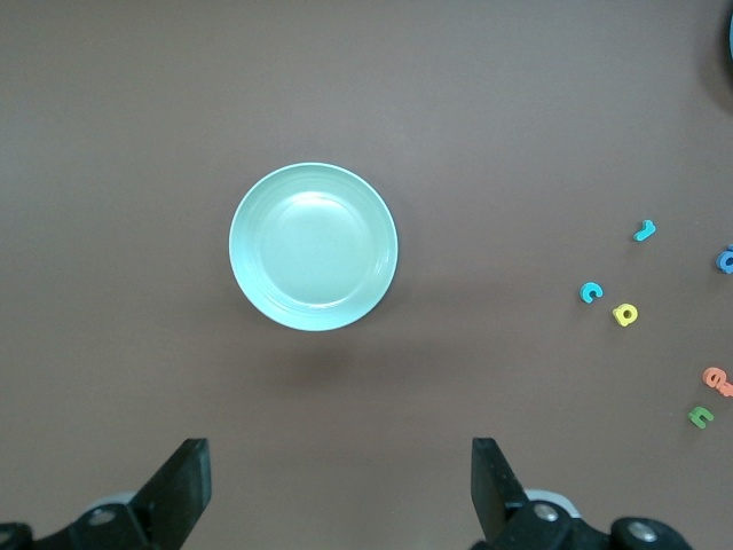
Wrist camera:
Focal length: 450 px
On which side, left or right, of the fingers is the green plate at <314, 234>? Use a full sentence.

Aligning the TCP with the green plate at <314, 234> requires a shift to the left.

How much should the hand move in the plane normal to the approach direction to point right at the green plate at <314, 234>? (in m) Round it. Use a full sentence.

The in-plane displacement from the gripper axis to the green plate at <314, 234> amounts to 0.06 m left and 0.08 m up.

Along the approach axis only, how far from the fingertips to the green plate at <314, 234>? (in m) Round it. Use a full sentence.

The fingertips would come level with the green plate at <314, 234> after a forward move of 0.38 m.

